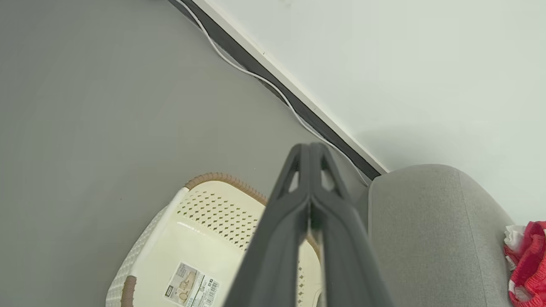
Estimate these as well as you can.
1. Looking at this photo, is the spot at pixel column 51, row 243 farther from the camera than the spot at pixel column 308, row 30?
No.
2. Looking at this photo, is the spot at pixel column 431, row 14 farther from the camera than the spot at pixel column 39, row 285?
Yes.
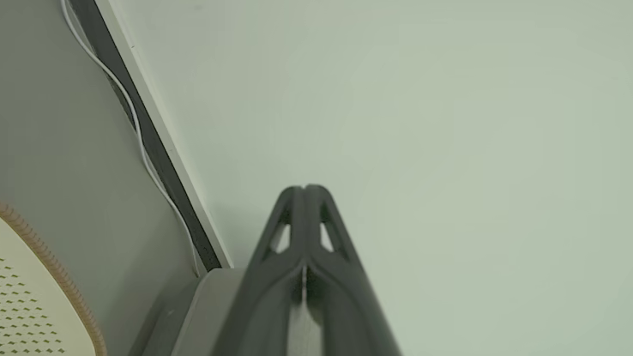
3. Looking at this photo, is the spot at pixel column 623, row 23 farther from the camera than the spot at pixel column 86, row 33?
No.
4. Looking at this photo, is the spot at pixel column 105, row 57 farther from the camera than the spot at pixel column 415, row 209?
No.
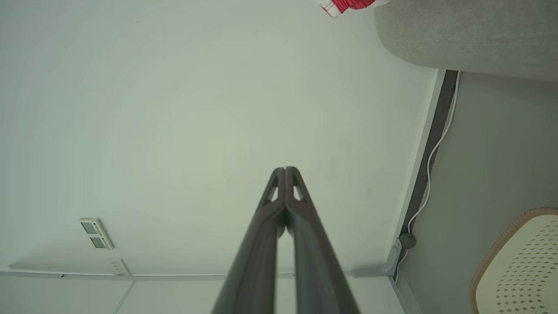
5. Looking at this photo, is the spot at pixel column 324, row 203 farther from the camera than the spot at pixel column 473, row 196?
Yes.
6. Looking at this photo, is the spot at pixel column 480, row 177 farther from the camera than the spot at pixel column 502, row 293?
Yes.
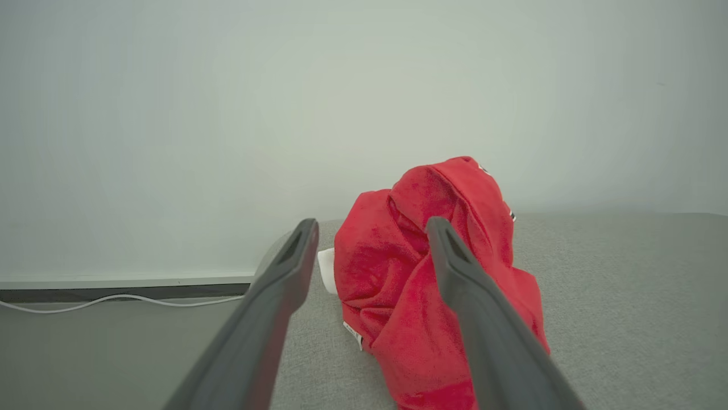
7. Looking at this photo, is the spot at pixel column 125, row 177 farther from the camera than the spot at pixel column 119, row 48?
Yes.
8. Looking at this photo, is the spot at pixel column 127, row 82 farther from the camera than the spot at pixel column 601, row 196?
No.
